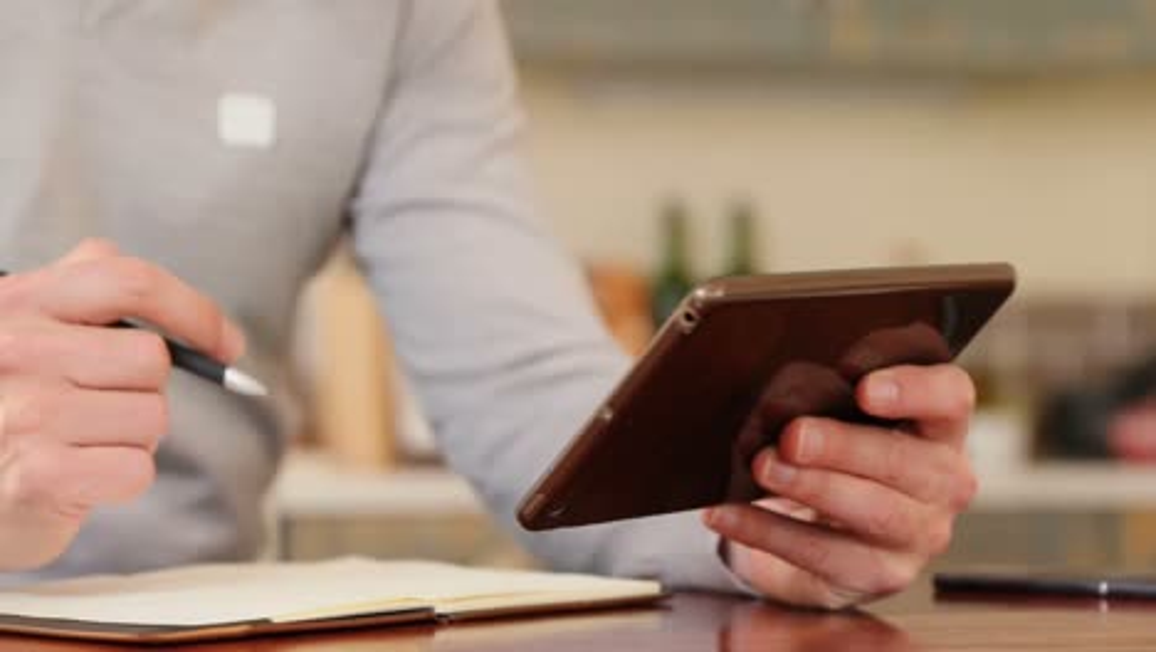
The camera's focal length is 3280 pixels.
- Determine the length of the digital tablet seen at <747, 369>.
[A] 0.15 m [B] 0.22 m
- B
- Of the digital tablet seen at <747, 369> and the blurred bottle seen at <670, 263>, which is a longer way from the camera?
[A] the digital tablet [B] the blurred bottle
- B
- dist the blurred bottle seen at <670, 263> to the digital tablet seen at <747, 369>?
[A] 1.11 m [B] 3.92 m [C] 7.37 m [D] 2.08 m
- D
